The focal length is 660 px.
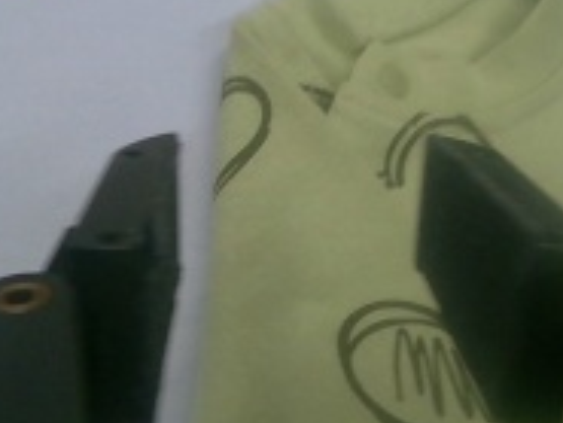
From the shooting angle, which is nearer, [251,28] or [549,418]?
[549,418]

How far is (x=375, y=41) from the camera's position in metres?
0.178

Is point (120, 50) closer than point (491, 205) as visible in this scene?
No

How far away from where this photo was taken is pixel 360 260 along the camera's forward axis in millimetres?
151

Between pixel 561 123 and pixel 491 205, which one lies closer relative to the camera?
pixel 491 205

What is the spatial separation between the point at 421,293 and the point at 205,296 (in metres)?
0.049

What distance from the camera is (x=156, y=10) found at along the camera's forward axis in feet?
0.606

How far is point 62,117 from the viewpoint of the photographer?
0.556 feet

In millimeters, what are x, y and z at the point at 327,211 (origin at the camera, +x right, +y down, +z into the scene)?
(10, 0, 154)

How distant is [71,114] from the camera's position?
0.558ft

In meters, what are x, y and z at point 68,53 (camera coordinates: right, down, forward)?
(-0.059, -0.044, 0.177)

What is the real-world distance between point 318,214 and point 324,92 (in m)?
0.033

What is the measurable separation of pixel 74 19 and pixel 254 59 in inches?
2.20

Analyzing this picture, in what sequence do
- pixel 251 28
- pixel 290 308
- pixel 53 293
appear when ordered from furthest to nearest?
pixel 251 28
pixel 290 308
pixel 53 293

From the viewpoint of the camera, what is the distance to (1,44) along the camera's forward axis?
176mm

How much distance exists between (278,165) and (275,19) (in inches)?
1.69

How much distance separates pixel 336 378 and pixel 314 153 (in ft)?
0.172

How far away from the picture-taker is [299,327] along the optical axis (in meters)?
0.142

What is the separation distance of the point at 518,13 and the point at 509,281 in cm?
13.0

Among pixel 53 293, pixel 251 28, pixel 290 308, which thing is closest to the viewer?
pixel 53 293

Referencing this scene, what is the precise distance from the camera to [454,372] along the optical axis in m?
0.146

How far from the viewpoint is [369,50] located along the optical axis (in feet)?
0.576

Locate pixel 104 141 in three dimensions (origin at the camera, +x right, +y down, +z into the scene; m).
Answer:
(-0.046, -0.018, 0.168)
